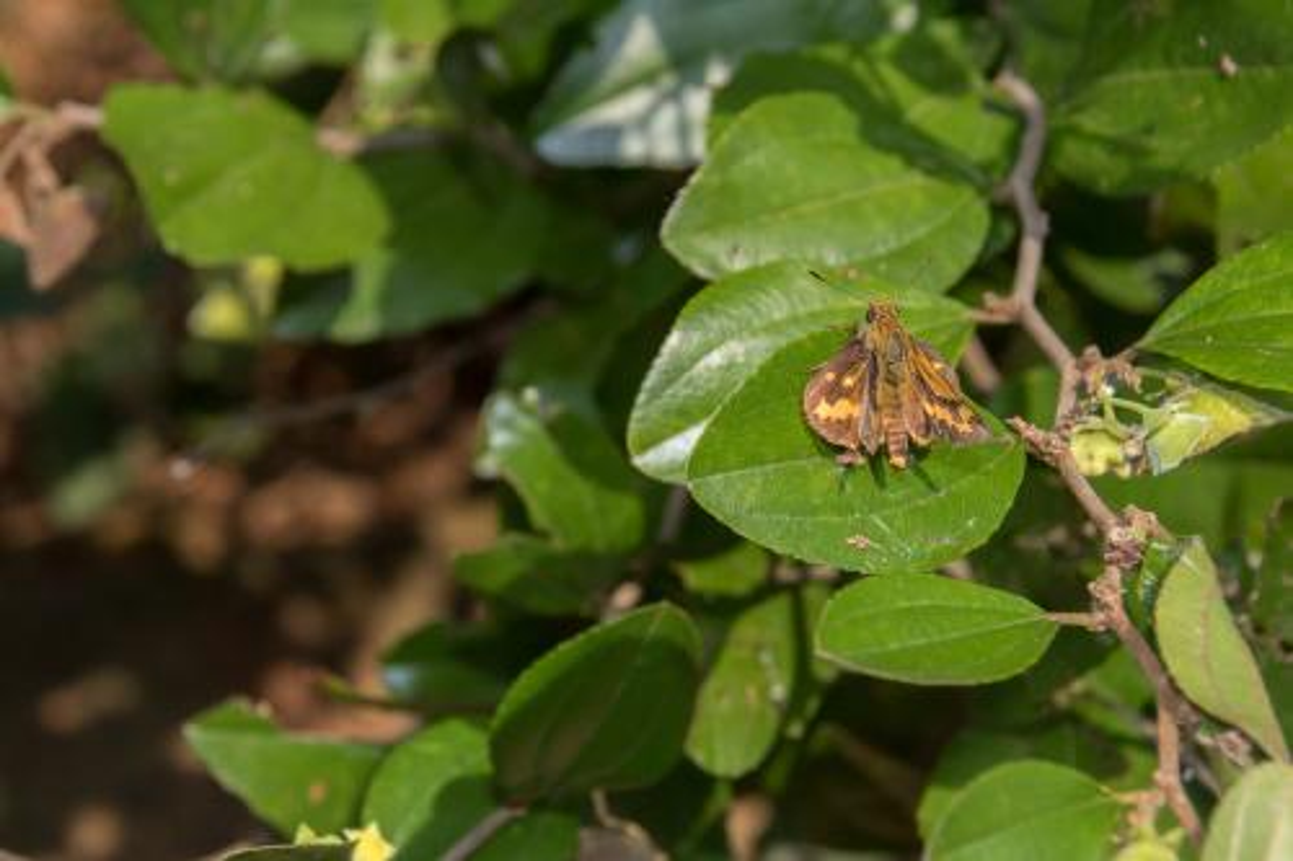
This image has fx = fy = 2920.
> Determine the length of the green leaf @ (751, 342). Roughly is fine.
Measured end to end, the green leaf @ (751, 342) is approximately 4 centimetres.
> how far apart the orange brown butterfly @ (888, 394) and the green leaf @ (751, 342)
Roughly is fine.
The distance separating the orange brown butterfly @ (888, 394) and the green leaf @ (751, 342) is roughly 3 centimetres.
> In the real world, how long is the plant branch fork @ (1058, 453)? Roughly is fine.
Lengthwise, the plant branch fork @ (1058, 453) comes in at around 10 centimetres.
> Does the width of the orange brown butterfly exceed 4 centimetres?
No
